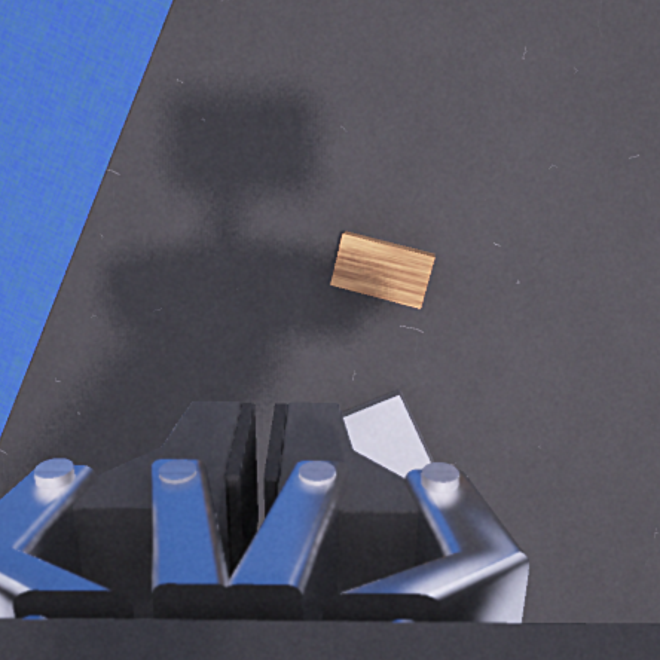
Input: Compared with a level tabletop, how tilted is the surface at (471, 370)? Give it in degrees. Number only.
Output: 0
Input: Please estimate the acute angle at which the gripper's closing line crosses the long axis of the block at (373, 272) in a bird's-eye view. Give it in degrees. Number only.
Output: 13
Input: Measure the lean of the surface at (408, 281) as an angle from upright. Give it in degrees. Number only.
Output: 90
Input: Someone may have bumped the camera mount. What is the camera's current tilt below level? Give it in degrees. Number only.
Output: 75
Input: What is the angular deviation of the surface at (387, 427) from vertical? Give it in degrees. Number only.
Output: 90
